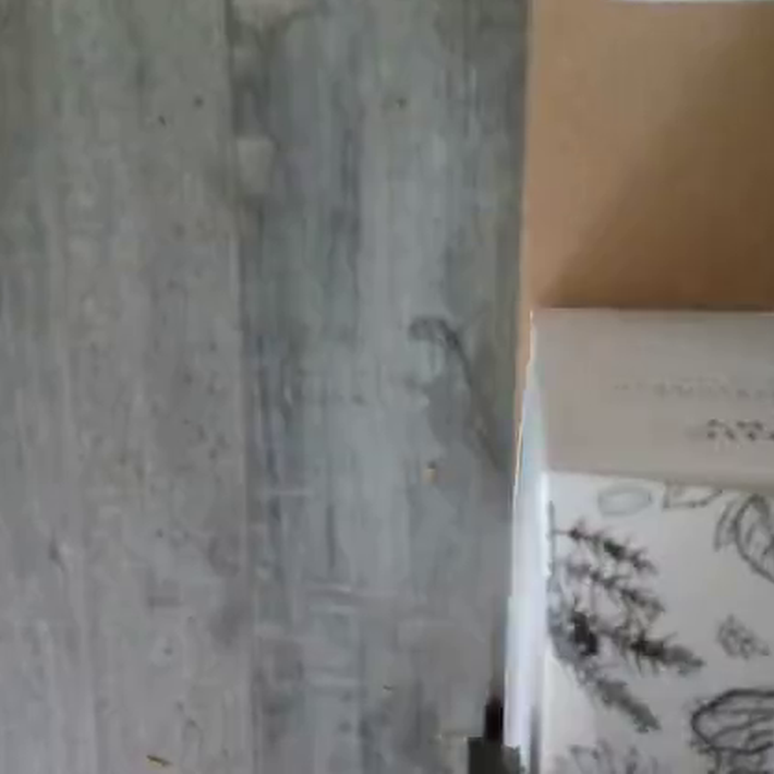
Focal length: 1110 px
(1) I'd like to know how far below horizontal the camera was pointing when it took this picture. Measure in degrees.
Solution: 76 degrees
